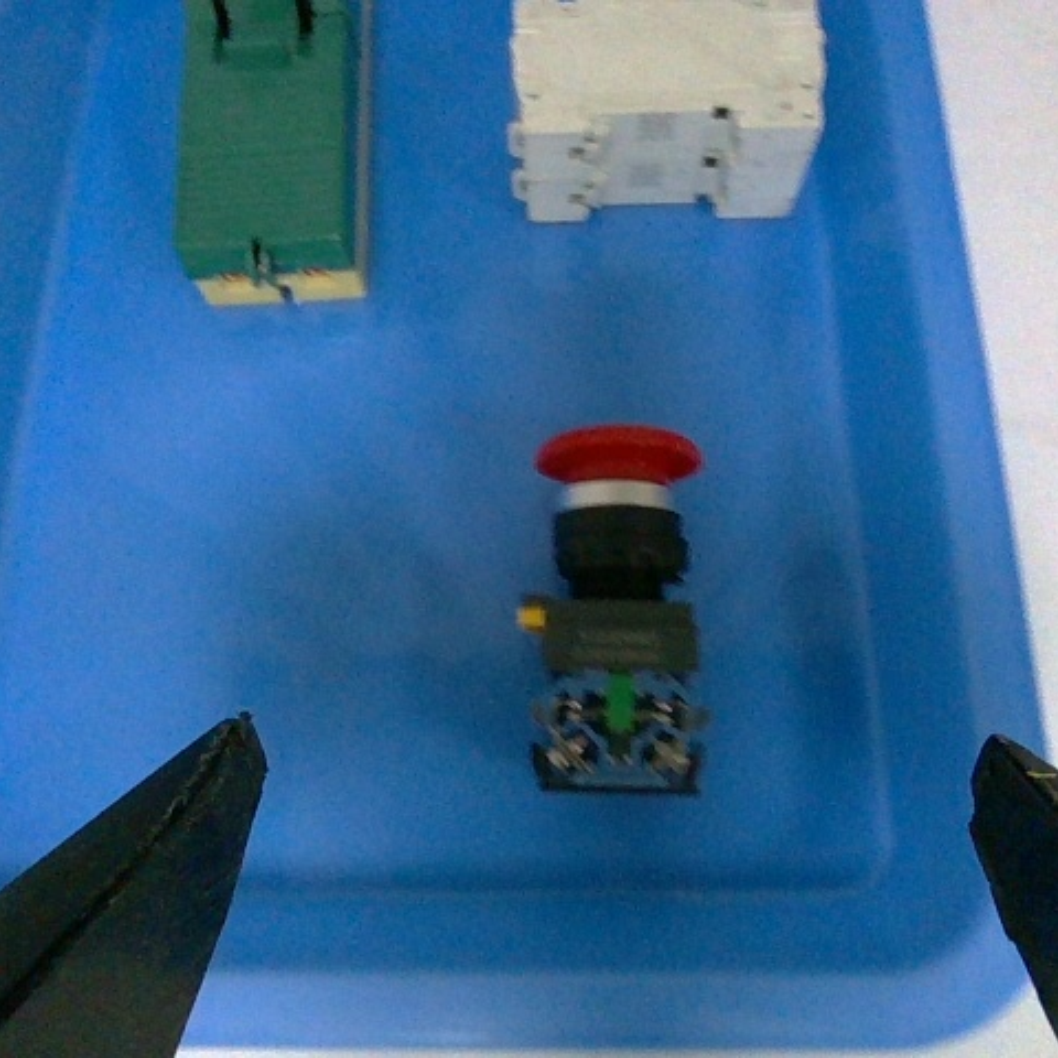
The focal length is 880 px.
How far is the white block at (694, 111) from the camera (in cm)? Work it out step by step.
Physical size ≈ 7.1 cm
Edge pixels: (519, 111), (821, 111)
Apparent size = 821 − 519 = 302 px
Distance = focal length × physical size / apparent size = 880 × 7.1 / 302 = 20.7 cm
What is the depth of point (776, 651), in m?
0.204
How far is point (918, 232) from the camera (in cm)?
20.5
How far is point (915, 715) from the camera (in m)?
0.189
